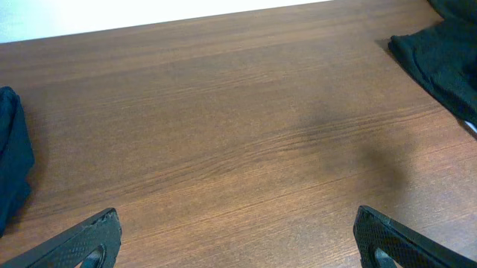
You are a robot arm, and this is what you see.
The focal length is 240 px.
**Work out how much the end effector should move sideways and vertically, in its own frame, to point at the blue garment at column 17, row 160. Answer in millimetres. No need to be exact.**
left 339 mm / down 124 mm

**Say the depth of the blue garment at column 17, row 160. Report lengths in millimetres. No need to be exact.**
365 mm

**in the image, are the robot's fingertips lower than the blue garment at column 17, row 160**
yes

